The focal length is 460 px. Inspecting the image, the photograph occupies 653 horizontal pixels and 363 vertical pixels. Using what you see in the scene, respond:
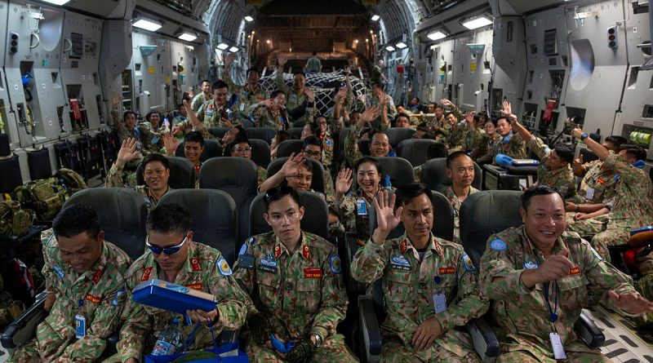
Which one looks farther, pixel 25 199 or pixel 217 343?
pixel 25 199

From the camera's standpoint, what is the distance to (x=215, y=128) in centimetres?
773

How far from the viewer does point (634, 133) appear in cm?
611

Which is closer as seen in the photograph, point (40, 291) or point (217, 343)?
point (217, 343)

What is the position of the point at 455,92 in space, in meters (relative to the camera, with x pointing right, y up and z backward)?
(3.71, 2.57, -13.22)

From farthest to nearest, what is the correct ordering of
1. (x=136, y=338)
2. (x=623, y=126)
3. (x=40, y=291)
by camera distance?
(x=623, y=126)
(x=40, y=291)
(x=136, y=338)

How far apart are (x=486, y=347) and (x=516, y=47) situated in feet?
26.8

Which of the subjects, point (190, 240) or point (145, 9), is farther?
point (145, 9)

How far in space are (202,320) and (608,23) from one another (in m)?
7.01

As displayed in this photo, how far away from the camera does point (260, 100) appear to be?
9.55 meters

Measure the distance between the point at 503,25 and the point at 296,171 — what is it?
7072 mm

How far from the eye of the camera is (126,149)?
4625 millimetres

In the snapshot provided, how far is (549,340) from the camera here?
2.75 metres

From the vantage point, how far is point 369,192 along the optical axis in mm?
4371

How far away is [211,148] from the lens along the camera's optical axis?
6.41 metres

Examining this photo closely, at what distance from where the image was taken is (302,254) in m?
3.10

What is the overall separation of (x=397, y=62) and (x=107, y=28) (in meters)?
13.1

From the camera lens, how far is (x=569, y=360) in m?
2.71

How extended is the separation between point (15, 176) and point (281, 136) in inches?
142

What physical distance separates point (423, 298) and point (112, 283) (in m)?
1.95

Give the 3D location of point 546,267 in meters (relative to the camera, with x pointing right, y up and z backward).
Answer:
(1.13, -0.44, -2.35)

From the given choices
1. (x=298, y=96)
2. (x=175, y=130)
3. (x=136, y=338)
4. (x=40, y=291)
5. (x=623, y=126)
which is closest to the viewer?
(x=136, y=338)

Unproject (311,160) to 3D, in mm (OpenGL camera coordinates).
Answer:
(-155, 217, -4695)
